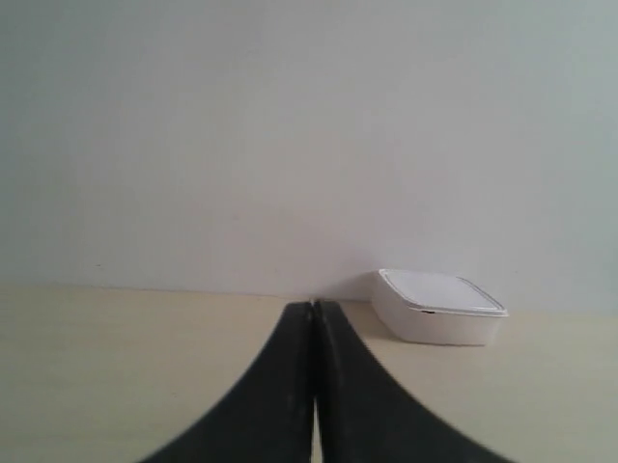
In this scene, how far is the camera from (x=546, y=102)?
0.767 metres

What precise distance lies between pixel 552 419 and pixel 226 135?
0.548m

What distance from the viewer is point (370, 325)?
0.728 metres

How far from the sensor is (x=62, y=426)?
1.391 ft

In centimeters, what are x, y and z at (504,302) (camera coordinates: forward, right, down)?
(88.9, 36.6, 17.2)

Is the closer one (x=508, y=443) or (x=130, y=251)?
(x=508, y=443)

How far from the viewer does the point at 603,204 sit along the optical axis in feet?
2.858

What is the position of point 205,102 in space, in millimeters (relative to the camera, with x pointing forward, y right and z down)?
(634, -136, -143)

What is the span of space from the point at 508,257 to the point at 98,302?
0.676 meters

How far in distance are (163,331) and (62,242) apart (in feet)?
0.630

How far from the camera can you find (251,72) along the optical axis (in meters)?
0.635

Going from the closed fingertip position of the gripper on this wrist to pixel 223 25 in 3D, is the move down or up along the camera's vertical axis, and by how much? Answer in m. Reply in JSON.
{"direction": "up", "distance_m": 0.266}

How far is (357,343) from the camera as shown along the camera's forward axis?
9.4 centimetres

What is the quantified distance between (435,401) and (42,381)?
0.428 metres

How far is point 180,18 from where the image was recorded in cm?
59.3

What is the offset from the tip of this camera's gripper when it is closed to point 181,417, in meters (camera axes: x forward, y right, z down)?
(0.344, -0.124, 0.168)

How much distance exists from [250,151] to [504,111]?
40.6 centimetres

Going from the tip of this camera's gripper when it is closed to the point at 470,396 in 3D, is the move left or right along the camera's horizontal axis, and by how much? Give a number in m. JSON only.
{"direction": "right", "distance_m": 0.201}

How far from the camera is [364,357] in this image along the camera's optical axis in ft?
0.290

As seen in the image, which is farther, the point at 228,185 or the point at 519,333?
the point at 519,333

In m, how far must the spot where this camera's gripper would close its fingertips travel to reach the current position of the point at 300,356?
0.032

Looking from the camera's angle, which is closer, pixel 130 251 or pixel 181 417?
pixel 181 417

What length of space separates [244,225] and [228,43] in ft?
0.833

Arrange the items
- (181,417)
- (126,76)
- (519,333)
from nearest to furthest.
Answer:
(181,417) → (126,76) → (519,333)

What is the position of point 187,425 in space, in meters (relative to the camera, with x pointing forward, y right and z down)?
(0.454, -0.113, 0.204)

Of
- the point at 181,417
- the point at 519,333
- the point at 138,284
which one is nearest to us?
the point at 181,417

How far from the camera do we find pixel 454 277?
2.730 ft
